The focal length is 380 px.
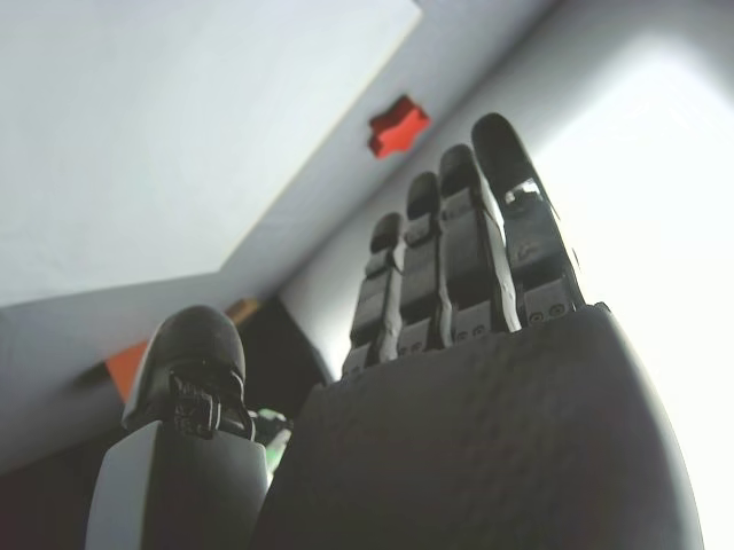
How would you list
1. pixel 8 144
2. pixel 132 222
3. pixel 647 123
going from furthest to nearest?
1. pixel 647 123
2. pixel 132 222
3. pixel 8 144

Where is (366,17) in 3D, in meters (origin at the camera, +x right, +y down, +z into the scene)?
(-0.015, -0.161, 0.220)

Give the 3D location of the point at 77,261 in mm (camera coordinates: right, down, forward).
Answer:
(-214, -21, 254)

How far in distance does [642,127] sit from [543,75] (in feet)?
0.350

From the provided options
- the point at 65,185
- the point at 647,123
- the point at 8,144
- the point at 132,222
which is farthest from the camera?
the point at 647,123

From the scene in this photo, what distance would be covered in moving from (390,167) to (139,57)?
313mm

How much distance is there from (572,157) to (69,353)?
53.5 centimetres

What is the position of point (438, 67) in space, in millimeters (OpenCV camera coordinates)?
(39, -191, 318)

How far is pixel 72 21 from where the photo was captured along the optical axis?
13.6 centimetres

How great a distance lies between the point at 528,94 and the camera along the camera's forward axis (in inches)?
15.01

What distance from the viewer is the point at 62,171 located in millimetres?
188

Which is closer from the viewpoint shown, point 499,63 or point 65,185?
point 65,185

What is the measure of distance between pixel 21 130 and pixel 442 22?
257 millimetres

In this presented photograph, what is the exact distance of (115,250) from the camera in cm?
26.8

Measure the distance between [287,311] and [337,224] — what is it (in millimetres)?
215

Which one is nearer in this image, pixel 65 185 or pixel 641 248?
pixel 65 185

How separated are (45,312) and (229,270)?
0.554 ft

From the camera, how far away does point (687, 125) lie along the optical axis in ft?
1.085

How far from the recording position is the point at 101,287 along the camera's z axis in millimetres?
298

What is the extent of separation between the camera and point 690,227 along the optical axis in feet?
1.160

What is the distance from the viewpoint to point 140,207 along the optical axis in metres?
0.246

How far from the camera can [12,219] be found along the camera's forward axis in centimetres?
19.3
